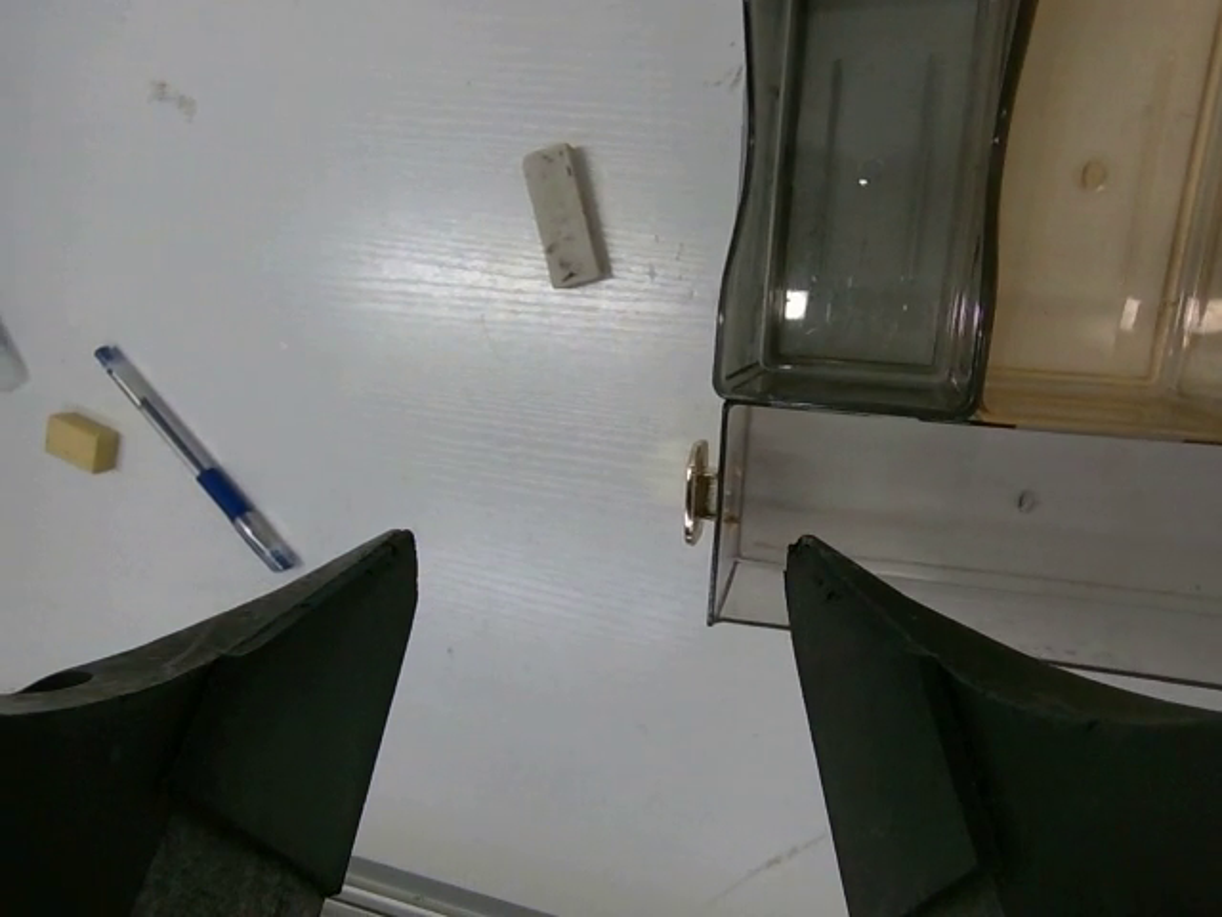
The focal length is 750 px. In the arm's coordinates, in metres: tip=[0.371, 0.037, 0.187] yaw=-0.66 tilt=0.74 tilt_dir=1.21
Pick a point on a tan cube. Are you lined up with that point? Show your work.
Tan cube: pixel (86, 444)
Spot straight below the gripper: (712, 444)
Offset right in the picture ≈ -0.329 m
Offset up in the picture ≈ -0.017 m
Picture right, in the arm's axes = (cos(yaw), sin(yaw)) = (cos(-0.66), sin(-0.66)) = (0.790, -0.613)
Picture up, in the arm's axes = (-sin(yaw), cos(yaw)) = (0.613, 0.790)
Move = offset right × picture right + offset up × picture up = -0.329 × (0.790, -0.613) + (-0.017) × (0.613, 0.790) = (-0.270, 0.188) m
New position = tip + move = (0.371, 0.037) + (-0.270, 0.188) = (0.101, 0.225) m
Distance to move = √((-0.270)² + 0.188²) = 0.329 m
Lined up (within 0.02 m)? 0.329 ≥ 0.02, so no
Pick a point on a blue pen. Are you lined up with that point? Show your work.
Blue pen: pixel (249, 520)
Spot straight below the gripper: (712, 444)
Offset right in the picture ≈ -0.237 m
Offset up in the picture ≈ -0.054 m
Picture right, in the arm's axes = (cos(yaw), sin(yaw)) = (cos(-0.66), sin(-0.66)) = (0.790, -0.613)
Picture up, in the arm's axes = (-sin(yaw), cos(yaw)) = (0.613, 0.790)
Move = offset right × picture right + offset up × picture up = -0.237 × (0.790, -0.613) + (-0.054) × (0.613, 0.790) = (-0.220, 0.103) m
New position = tip + move = (0.371, 0.037) + (-0.220, 0.103) = (0.151, 0.140) m
Distance to move = √((-0.220)² + 0.103²) = 0.243 m
Lined up (within 0.02 m)? 0.243 ≥ 0.02, so no
